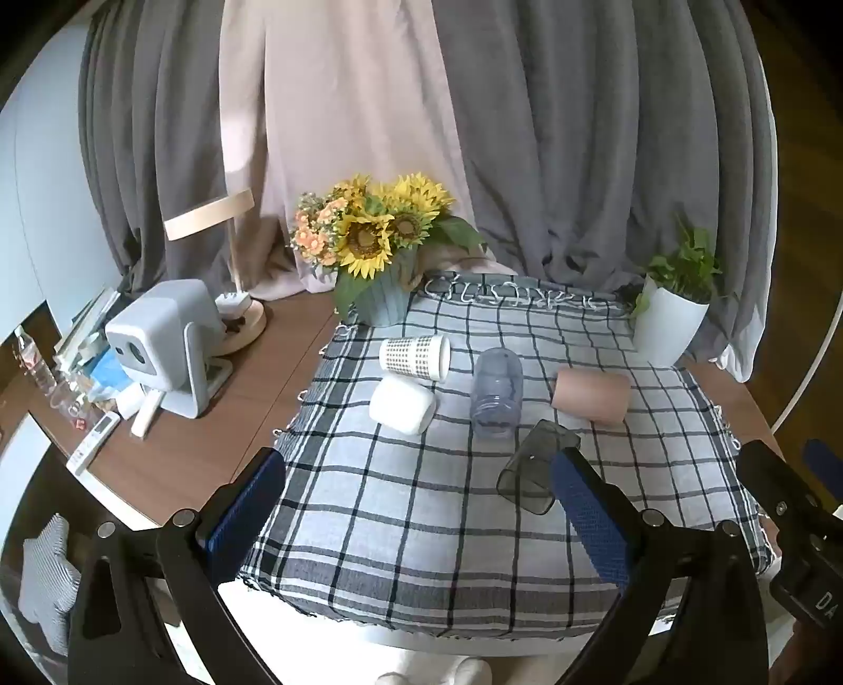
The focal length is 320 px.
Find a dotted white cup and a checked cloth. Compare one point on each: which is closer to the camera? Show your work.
Dotted white cup: at (415, 357), depth ≈ 45.4 cm
Checked cloth: at (422, 527), depth ≈ 30.8 cm
Depths: 30.8 < 45.4
Closer: checked cloth
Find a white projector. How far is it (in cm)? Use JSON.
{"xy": [164, 348], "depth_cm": 34.1}
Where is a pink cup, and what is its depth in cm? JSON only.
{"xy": [591, 395], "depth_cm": 38.2}
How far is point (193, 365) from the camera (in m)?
0.39
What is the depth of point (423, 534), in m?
0.30
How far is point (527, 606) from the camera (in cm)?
23.0
